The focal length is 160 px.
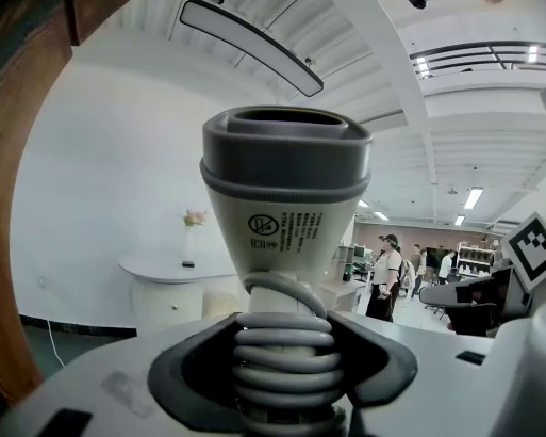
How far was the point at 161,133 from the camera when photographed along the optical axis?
100.9 cm

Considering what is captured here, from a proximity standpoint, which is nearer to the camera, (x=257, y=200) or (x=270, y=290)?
(x=257, y=200)

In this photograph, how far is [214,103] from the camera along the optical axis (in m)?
1.232

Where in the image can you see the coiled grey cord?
[285,363]

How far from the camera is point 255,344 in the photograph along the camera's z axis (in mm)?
70

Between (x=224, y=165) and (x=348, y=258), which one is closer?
(x=224, y=165)

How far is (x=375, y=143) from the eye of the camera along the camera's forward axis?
6.980ft

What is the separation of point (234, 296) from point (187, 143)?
131.5 cm

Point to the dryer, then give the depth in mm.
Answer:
[285,193], 64 mm

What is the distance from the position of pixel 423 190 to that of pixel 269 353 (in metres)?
4.649

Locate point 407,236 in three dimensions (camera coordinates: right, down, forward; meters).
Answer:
(4.356, 0.485, 4.257)

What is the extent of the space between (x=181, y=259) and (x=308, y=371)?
1.008 m

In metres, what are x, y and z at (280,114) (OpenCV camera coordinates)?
(0.004, -0.068, 0.097)

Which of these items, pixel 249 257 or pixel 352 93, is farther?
pixel 352 93

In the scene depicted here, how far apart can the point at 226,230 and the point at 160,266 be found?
80.1 cm

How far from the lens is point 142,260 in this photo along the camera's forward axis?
66.1 cm

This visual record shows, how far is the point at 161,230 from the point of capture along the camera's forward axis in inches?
40.82

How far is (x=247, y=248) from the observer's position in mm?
87

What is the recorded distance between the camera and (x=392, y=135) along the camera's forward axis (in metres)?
1.842
